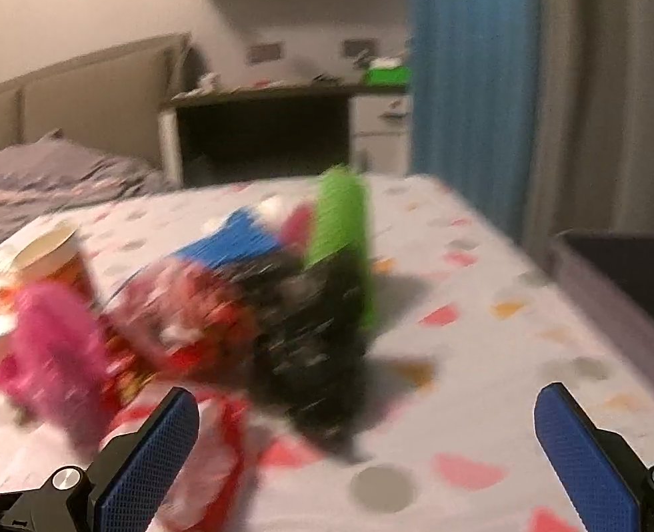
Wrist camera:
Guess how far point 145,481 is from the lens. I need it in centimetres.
7.6
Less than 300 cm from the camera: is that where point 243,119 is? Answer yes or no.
yes
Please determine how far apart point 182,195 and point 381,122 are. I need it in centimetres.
96.5
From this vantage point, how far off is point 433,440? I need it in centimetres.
21.0
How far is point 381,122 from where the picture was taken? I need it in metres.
1.443
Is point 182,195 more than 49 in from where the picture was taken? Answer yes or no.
no
